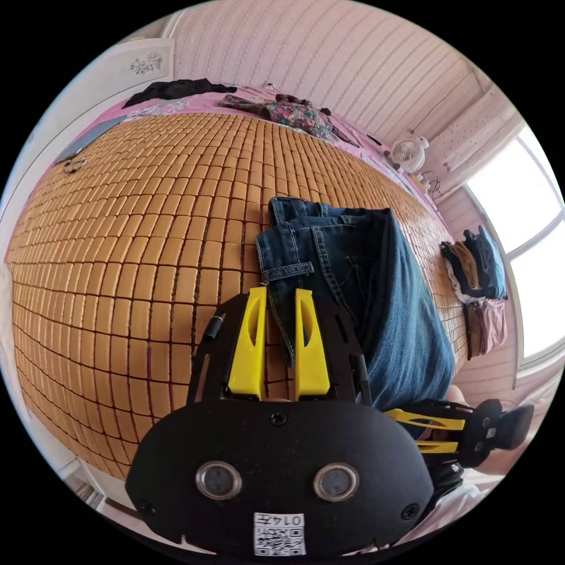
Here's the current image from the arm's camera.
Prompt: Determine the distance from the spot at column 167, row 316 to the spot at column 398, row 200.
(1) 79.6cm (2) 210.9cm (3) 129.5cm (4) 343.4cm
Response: (1)

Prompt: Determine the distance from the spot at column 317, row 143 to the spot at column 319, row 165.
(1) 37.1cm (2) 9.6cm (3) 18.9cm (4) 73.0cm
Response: (3)

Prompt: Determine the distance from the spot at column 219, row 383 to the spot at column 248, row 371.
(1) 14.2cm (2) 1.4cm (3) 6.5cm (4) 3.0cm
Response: (2)

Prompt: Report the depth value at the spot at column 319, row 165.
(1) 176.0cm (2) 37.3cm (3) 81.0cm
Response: (2)

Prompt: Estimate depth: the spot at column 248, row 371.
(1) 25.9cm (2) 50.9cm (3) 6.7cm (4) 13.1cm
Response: (3)

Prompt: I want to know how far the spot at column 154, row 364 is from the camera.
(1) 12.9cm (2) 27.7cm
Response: (1)

